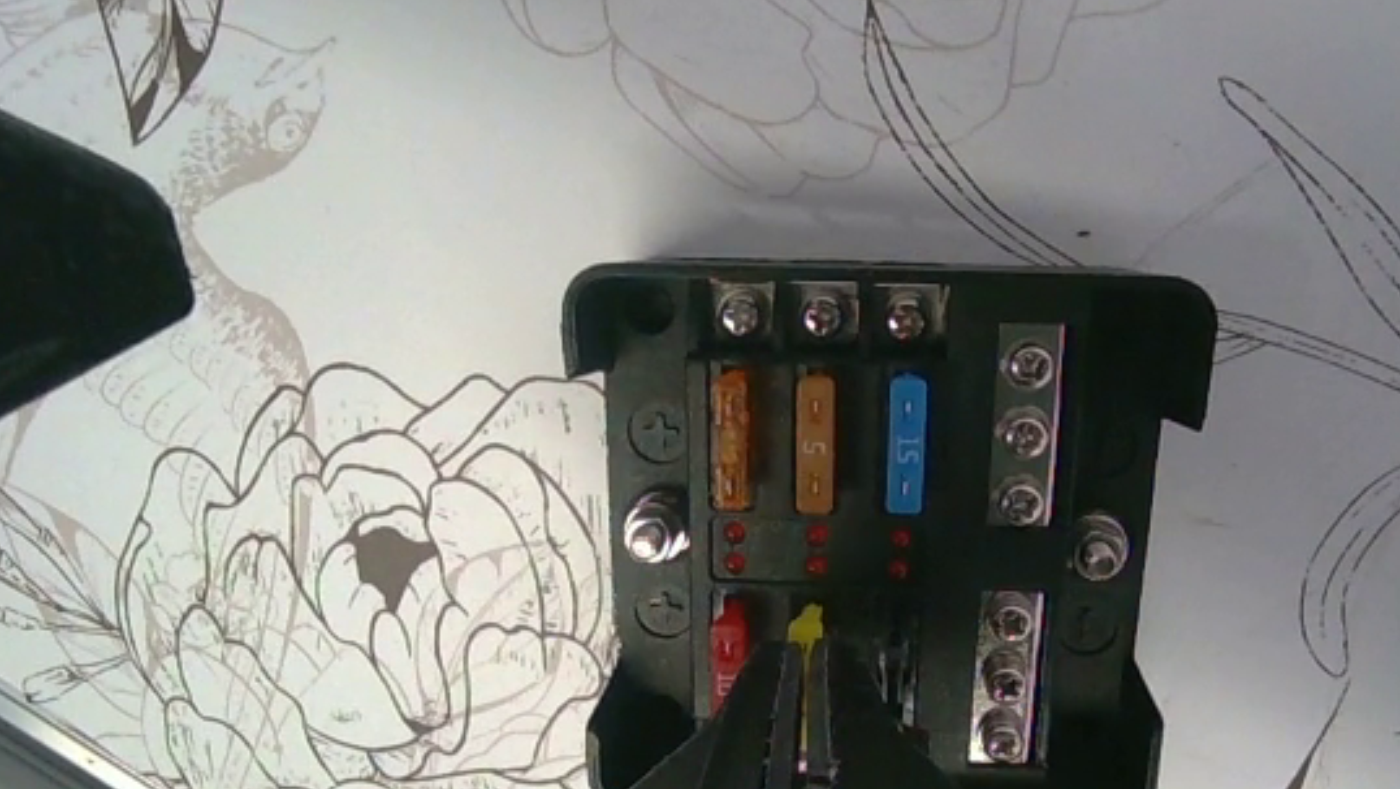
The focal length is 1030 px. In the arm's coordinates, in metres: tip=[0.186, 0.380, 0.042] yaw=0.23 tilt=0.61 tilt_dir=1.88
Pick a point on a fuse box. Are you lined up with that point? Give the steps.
Fuse box: at (901, 456)
Where the gripper would land if it went straight down: (795, 586)
Gap right in the picture ≈ 0.018 m
Gap up in the picture ≈ 0.030 m
Picture right, in the arm's axes = (cos(yaw), sin(yaw)) = (cos(0.23), sin(0.23)) = (0.974, 0.228)
Picture up, in the arm's axes = (-sin(yaw), cos(yaw)) = (-0.228, 0.974)
Move = gap right × picture right + gap up × picture up = 0.018 × (0.974, 0.228) + 0.030 × (-0.228, 0.974) = (0.011, 0.033) m
Target = tip + move = (0.186, 0.380) + (0.011, 0.033) = (0.197, 0.413) m
Length of the move = √(0.011² + 0.033²) = 0.035 m
Lined up (within 0.02 m)? 0.035 ≥ 0.02, so no
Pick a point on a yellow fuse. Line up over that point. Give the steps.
Yellow fuse: at (815, 391)
Where the gripper would land if it went straight down: (795, 586)
Gap right in the picture ≈ 0.006 m
Gap up in the picture ≈ 0.039 m
Picture right, in the arm's axes = (cos(yaw), sin(yaw)) = (cos(0.23), sin(0.23)) = (0.974, 0.228)
Picture up, in the arm's axes = (-sin(yaw), cos(yaw)) = (-0.228, 0.974)
Move = gap right × picture right + gap up × picture up = 0.006 × (0.974, 0.228) + 0.039 × (-0.228, 0.974) = (-0.003, 0.039) m
Target = tip + move = (0.186, 0.380) + (-0.003, 0.039) = (0.183, 0.419) m
Length of the move = √((-0.003)² + 0.039²) = 0.039 m
Lined up before moving (within 0.02 m)? 0.039 ≥ 0.02, so no
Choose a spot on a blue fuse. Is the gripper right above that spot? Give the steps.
Blue fuse: at (906, 391)
Where the gripper would land if it went straight down: (795, 586)
Gap right in the picture ≈ 0.018 m
Gap up in the picture ≈ 0.039 m
Picture right, in the arm's axes = (cos(yaw), sin(yaw)) = (cos(0.23), sin(0.23)) = (0.974, 0.228)
Picture up, in the arm's axes = (-sin(yaw), cos(yaw)) = (-0.228, 0.974)
Move = gap right × picture right + gap up × picture up = 0.018 × (0.974, 0.228) + 0.039 × (-0.228, 0.974) = (0.009, 0.042) m
Target = tip + move = (0.186, 0.380) + (0.009, 0.042) = (0.195, 0.422) m
Length of the move = √(0.009² + 0.042²) = 0.043 m
Lined up (within 0.02 m)? 0.043 ≥ 0.02, so no
